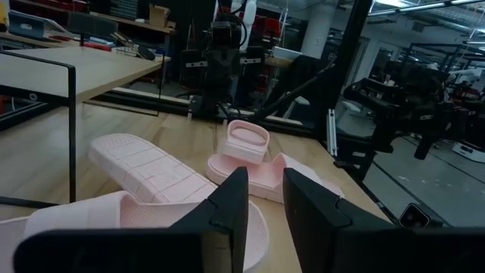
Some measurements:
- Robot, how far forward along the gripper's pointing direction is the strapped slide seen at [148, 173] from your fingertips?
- 0.176 m more.
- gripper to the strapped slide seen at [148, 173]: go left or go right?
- Left, I think.
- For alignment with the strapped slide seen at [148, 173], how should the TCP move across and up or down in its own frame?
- Move the gripper 0.130 m to the left and 0.089 m down.
